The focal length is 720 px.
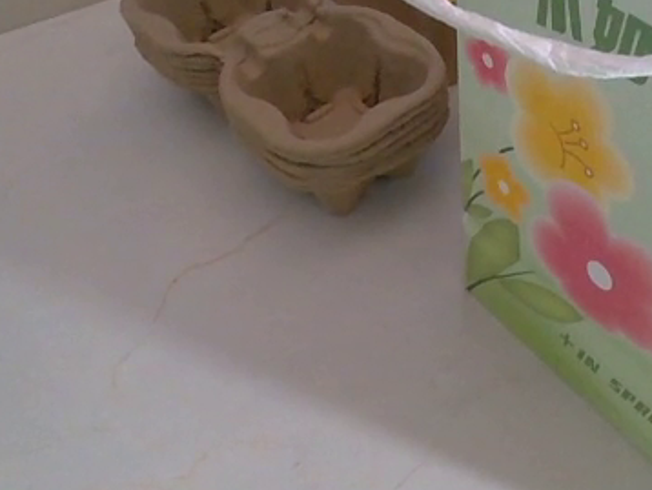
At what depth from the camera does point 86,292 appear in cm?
39.5

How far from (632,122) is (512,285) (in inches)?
5.20

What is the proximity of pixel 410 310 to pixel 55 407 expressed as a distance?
17.7 centimetres

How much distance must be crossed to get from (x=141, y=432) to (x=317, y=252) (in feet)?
0.42

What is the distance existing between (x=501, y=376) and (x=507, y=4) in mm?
176

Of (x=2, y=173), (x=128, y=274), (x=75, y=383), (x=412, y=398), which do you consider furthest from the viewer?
(x=2, y=173)

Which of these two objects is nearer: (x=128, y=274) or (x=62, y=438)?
(x=62, y=438)

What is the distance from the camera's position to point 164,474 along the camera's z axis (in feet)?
1.05

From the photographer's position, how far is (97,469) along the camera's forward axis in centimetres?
32.6

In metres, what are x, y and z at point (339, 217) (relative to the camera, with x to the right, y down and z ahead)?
(0.008, -0.015, 0.403)

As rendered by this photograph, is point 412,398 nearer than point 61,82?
Yes

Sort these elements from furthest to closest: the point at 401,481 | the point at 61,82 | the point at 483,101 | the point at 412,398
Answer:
1. the point at 61,82
2. the point at 412,398
3. the point at 401,481
4. the point at 483,101

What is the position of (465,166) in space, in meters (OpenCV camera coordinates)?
(0.058, -0.032, 0.294)

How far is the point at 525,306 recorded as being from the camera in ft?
1.02

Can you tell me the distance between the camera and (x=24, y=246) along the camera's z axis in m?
0.42

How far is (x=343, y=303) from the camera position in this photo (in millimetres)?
365

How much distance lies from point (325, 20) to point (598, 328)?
238mm

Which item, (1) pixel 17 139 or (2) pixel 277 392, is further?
(1) pixel 17 139

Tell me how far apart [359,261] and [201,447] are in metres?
0.12

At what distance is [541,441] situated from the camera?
0.30m

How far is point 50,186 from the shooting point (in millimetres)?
452

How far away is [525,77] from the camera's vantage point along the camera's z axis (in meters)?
0.23

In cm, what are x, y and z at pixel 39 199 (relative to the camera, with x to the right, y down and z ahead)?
(-16.9, -2.6, 44.6)
